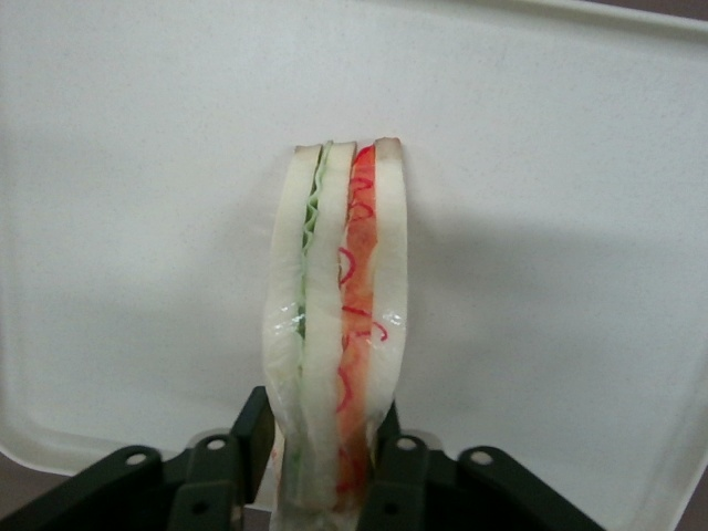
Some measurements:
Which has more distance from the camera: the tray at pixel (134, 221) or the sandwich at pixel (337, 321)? The tray.
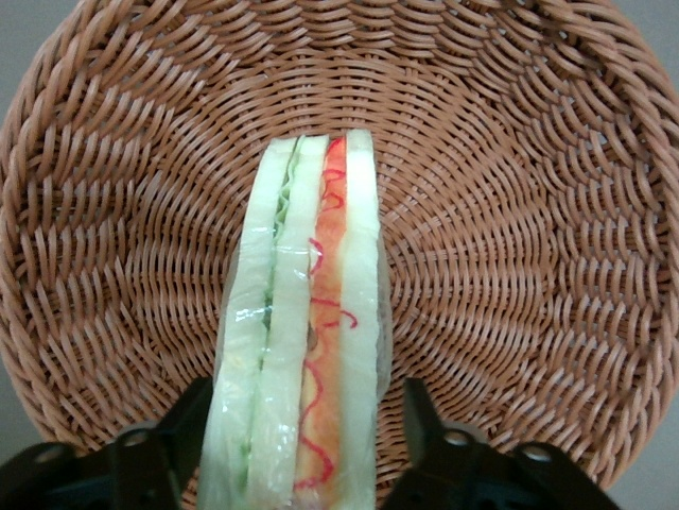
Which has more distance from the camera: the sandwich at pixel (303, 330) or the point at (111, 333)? The point at (111, 333).
